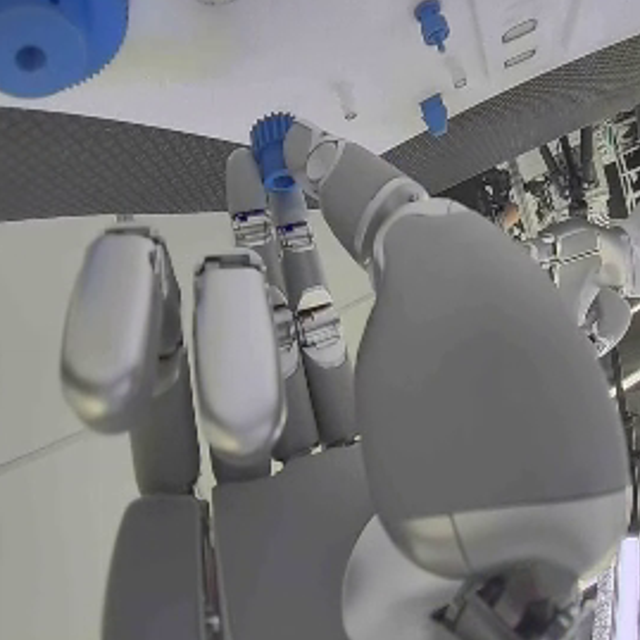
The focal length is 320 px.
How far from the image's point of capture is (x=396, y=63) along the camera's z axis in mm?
166

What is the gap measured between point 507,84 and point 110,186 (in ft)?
1.101

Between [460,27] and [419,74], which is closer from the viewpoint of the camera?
[460,27]

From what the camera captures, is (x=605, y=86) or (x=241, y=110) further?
(x=605, y=86)

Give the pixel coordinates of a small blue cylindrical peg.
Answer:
(274, 143)

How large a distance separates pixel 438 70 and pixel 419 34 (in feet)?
0.158

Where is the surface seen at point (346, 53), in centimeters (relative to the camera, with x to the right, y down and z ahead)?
(1.1, -11.3, 14.7)

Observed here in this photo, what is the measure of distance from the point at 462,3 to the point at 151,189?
249 millimetres

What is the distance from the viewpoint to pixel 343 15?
4.71 inches

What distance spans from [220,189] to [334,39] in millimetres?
190

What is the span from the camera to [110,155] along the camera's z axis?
17.4 cm

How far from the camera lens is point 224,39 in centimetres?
11.5

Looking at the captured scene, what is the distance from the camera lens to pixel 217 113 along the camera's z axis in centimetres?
17.0

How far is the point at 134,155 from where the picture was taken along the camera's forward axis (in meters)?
0.188

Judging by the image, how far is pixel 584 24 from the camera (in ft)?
0.436

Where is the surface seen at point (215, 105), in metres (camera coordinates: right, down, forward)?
(-0.062, -0.093, 0.162)

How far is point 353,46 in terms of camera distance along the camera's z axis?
0.143 meters

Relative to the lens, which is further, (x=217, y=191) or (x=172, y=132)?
(x=217, y=191)
